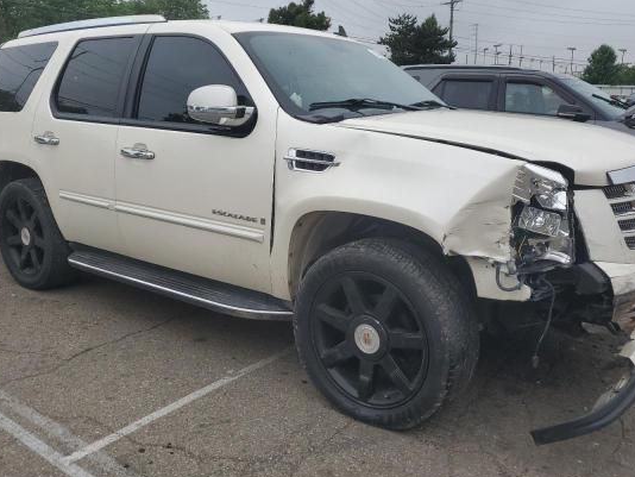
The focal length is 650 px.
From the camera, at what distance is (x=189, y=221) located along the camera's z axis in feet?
11.9

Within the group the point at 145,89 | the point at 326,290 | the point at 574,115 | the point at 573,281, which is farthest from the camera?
the point at 574,115

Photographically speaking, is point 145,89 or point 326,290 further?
point 145,89

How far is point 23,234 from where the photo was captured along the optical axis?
4943mm

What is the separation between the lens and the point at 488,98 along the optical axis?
7446mm

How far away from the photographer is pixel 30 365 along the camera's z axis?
3713 mm

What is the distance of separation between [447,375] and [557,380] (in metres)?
1.11

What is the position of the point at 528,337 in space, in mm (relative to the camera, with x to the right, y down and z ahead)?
(1324, 619, 4086)

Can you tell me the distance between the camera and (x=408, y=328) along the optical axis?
294 centimetres

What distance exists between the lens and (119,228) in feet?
13.5

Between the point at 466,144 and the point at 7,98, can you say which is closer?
the point at 466,144

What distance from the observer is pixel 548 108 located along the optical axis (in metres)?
7.21

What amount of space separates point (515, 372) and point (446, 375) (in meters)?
1.05

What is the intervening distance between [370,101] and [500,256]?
141cm

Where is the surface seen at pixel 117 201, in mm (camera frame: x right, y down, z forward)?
(-1236, -228, 4036)

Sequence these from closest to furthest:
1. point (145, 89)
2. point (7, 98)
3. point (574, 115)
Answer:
point (145, 89), point (7, 98), point (574, 115)

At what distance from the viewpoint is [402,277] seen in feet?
9.19

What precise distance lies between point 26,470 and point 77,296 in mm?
2317

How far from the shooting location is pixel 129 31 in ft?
13.8

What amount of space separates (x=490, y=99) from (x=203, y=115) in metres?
5.03

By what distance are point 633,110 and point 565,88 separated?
41.4 inches

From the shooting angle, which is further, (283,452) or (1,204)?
(1,204)

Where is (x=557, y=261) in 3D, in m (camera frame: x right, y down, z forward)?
(0.96, 0.09, 2.59)
